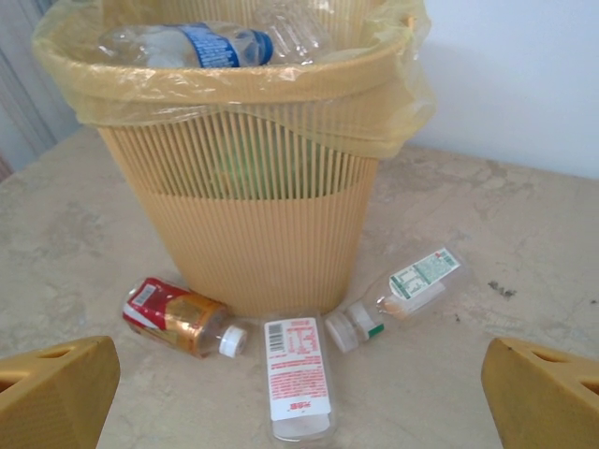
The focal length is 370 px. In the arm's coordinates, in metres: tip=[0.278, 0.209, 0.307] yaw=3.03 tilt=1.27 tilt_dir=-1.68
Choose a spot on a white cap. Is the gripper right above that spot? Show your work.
White cap: pixel (234, 339)
Going straight down, the gripper lands: below the picture
Error right in the picture ≈ -0.077 m
Error up in the picture ≈ 0.140 m
Picture right, in the arm's axes = (cos(yaw), sin(yaw)) = (cos(3.03), sin(3.03)) = (-0.994, 0.111)
Picture up, in the arm's axes = (-sin(yaw), cos(yaw)) = (-0.111, -0.994)
Move = error right · picture right + error up · picture up = -0.077 · (-0.994, 0.111) + 0.140 · (-0.111, -0.994) = (0.061, -0.148) m
New position = tip + move = (0.278, 0.209) + (0.061, -0.148) = (0.339, 0.061) m
Length of the move = √(0.061² + (-0.148)²) = 0.160 m
Lined up (within 0.02 m)? 0.160 ≥ 0.02, so no
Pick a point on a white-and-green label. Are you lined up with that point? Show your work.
White-and-green label: pixel (408, 282)
Going straight down, the gripper lands: below the picture
Error right in the picture ≈ 0.103 m
Error up in the picture ≈ 0.189 m
Picture right, in the arm's axes = (cos(yaw), sin(yaw)) = (cos(3.03), sin(3.03)) = (-0.994, 0.111)
Picture up, in the arm's axes = (-sin(yaw), cos(yaw)) = (-0.111, -0.994)
Move = error right · picture right + error up · picture up = 0.103 · (-0.994, 0.111) + 0.189 · (-0.111, -0.994) = (-0.123, -0.176) m
New position = tip + move = (0.278, 0.209) + (-0.123, -0.176) = (0.155, 0.033) m
Length of the move = √((-0.123)² + (-0.176)²) = 0.215 m
Lined up (within 0.02 m)? 0.215 ≥ 0.02, so no
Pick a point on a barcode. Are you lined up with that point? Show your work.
Barcode: pixel (275, 329)
Going straight down, the gripper lands: below the picture
Error right in the picture ≈ -0.035 m
Error up in the picture ≈ 0.145 m
Picture right, in the arm's axes = (cos(yaw), sin(yaw)) = (cos(3.03), sin(3.03)) = (-0.994, 0.111)
Picture up, in the arm's axes = (-sin(yaw), cos(yaw)) = (-0.111, -0.994)
Move = error right · picture right + error up · picture up = -0.035 · (-0.994, 0.111) + 0.145 · (-0.111, -0.994) = (0.019, -0.148) m
New position = tip + move = (0.278, 0.209) + (0.019, -0.148) = (0.297, 0.061) m
Length of the move = √(0.019² + (-0.148)²) = 0.149 m
Lined up (within 0.02 m)? 0.149 ≥ 0.02, so no
